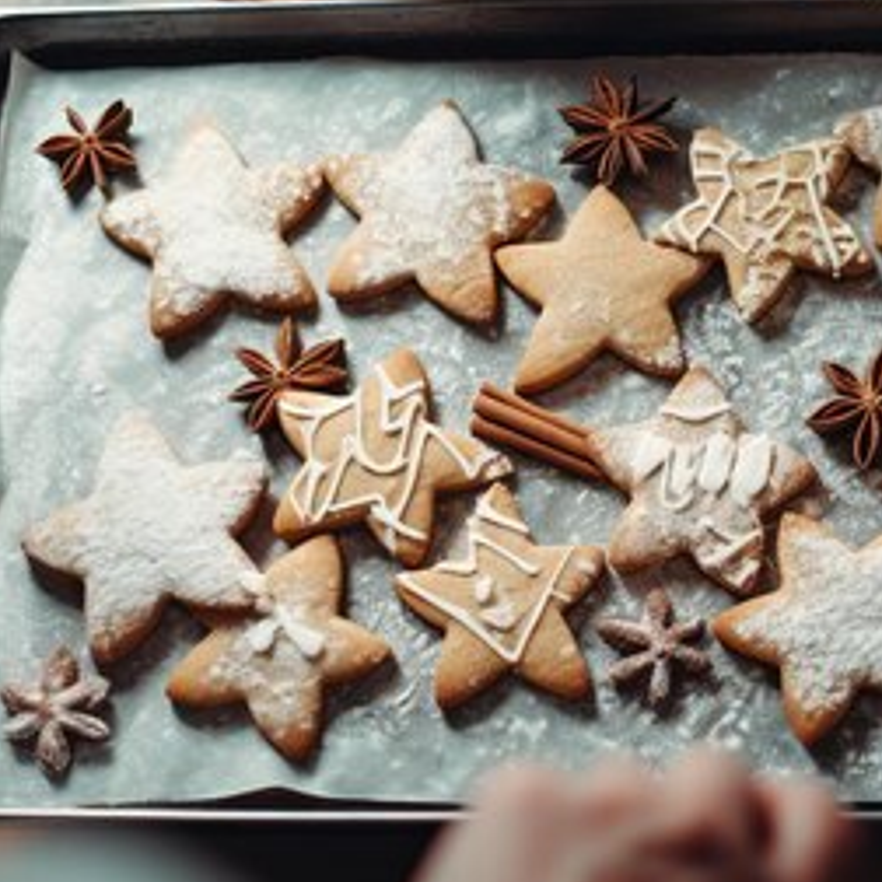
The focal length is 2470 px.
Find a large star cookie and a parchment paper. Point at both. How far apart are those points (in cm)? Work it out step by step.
Large star cookie: at (152, 537), depth ≈ 80.4 cm
Parchment paper: at (390, 726), depth ≈ 79.5 cm
Gap in the image plane ≈ 9.9 cm
Depth gap = 80.4 − 79.5 = 0.9 cm
Total distance = √(gap in the image plane² + depth gap²) = √(9.9² + 0.9²) = 9.9 cm
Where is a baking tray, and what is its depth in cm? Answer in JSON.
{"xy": [484, 47], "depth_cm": 86.7}
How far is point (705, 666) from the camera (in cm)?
79.0
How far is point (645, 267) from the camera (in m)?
0.827
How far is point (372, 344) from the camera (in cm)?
84.2
